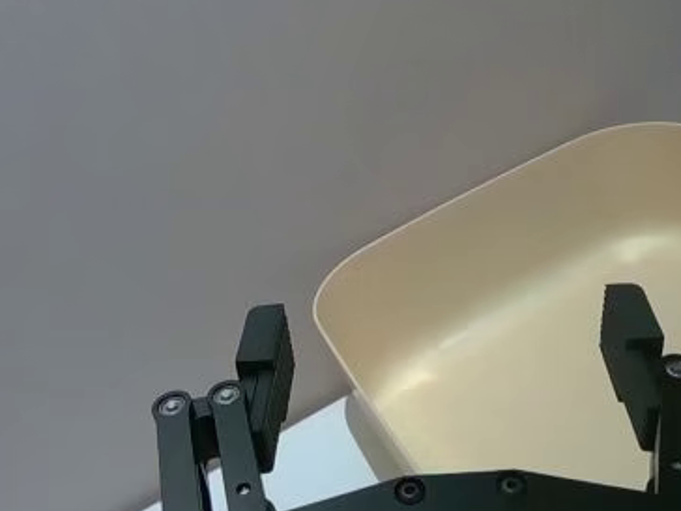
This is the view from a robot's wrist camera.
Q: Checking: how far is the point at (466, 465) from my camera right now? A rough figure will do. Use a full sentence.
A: The point at (466, 465) appears at a camera distance of 35 cm.
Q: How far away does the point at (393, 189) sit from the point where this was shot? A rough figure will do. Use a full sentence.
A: From the lens, the point at (393, 189) is about 41 cm away.
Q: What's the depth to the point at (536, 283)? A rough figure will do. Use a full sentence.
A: The depth of the point at (536, 283) is 44 cm.
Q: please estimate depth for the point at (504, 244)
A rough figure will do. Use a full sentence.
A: The point at (504, 244) sits 43 cm from the camera.
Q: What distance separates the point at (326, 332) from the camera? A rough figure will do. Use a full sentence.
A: The z-distance from the camera to the point at (326, 332) is 36 cm.
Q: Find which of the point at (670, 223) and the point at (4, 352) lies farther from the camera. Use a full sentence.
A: Comparing how far the point at (670, 223) and the point at (4, 352) are from the camera, the farther is the point at (670, 223).
